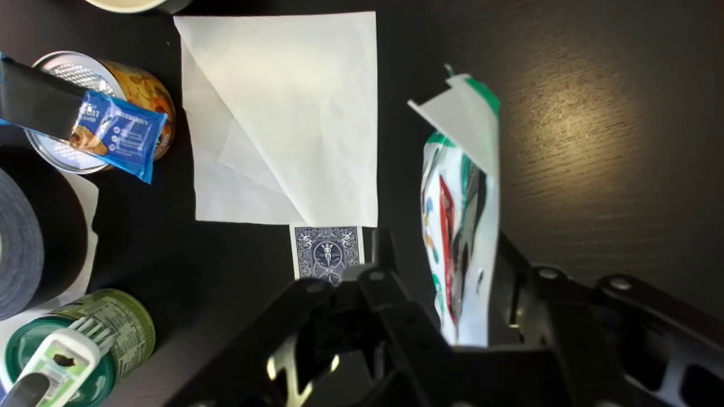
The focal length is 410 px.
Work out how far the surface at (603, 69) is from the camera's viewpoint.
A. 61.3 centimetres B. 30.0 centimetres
B

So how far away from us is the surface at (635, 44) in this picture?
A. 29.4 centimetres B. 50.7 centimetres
A

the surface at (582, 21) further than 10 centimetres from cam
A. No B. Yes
B

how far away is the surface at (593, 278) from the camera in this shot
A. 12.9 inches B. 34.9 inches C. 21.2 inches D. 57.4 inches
A

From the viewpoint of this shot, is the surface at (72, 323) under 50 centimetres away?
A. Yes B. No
A

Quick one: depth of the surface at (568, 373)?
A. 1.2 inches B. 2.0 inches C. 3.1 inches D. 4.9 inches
C

